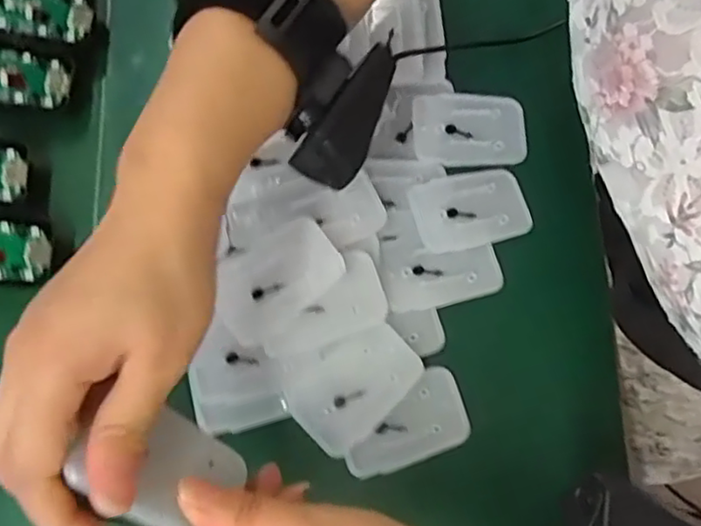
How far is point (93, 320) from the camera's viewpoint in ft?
0.709

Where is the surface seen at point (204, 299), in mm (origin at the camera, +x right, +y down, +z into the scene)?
(-53, 13, 233)

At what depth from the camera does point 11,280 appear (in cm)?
35.7

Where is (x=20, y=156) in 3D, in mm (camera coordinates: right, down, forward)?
(-193, -62, 373)

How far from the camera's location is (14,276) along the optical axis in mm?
356

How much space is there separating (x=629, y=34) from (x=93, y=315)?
0.710 feet

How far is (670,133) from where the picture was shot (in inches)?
9.40

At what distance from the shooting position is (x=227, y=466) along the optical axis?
0.264 metres

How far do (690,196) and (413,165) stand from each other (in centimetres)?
17.0

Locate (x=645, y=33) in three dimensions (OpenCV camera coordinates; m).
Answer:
(0.107, -0.083, 0.228)

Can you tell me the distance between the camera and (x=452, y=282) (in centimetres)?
35.8

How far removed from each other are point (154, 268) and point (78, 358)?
0.039 metres

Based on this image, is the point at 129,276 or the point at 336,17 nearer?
the point at 129,276

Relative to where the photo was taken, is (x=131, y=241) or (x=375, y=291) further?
(x=375, y=291)

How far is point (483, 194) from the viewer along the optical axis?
1.221ft

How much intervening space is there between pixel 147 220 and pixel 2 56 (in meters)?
0.222

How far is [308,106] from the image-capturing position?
0.281 meters

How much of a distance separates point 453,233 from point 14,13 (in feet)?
0.961

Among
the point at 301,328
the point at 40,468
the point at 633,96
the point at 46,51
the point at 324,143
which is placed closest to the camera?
the point at 40,468

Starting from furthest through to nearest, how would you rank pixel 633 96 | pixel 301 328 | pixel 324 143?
1. pixel 301 328
2. pixel 324 143
3. pixel 633 96

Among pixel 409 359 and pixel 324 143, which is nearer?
pixel 324 143

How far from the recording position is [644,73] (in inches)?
9.27

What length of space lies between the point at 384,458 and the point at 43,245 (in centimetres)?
22.5
